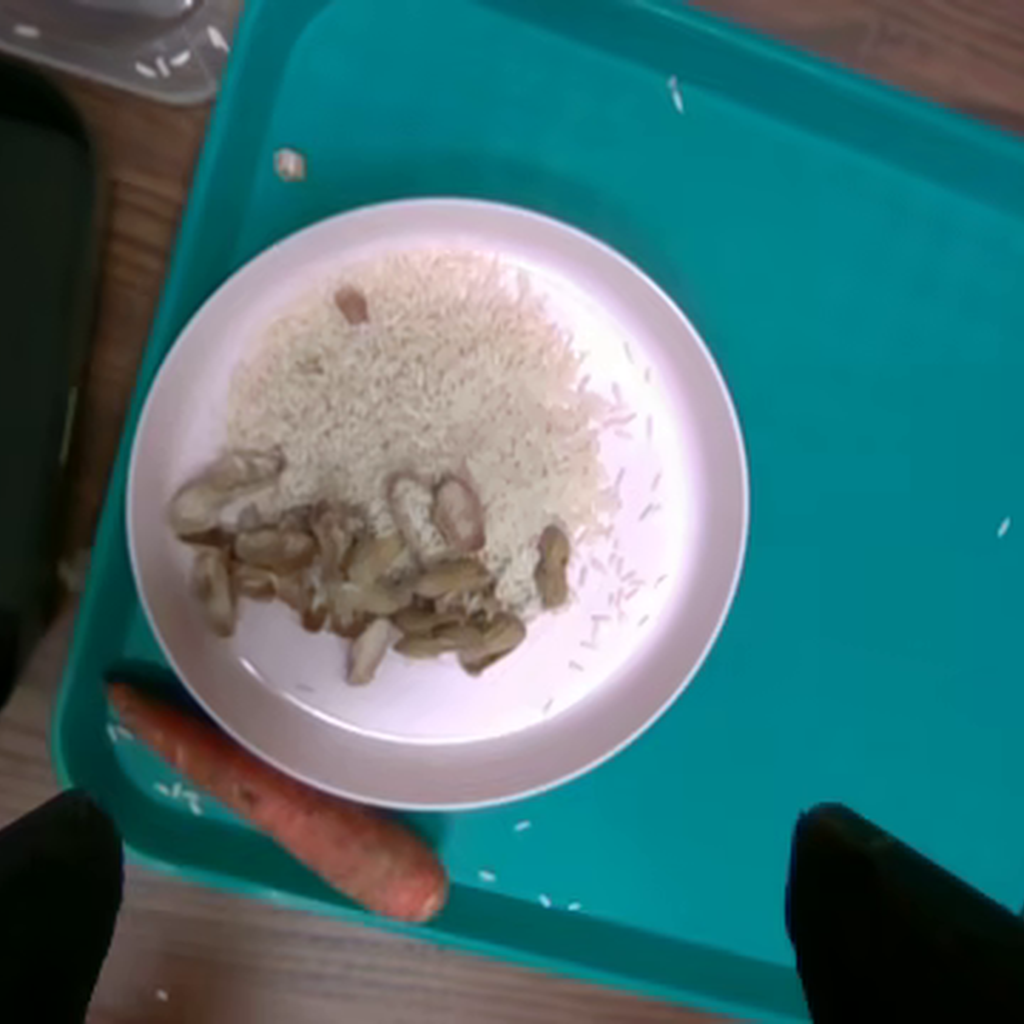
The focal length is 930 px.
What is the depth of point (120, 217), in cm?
27.5
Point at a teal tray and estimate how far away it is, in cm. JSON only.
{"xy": [1014, 342], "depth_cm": 30.1}
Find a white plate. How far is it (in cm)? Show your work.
Pixel: (419, 740)
Edges: (129, 504), (746, 504)
Span in pixels = 746 - 129 = 617 px
True span ≈ 18.7 cm
Depth = focal length · true span / span in pixels = 930 · 18.7 / 617 = 28.2 cm
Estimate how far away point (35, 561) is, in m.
0.291
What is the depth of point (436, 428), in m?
0.280
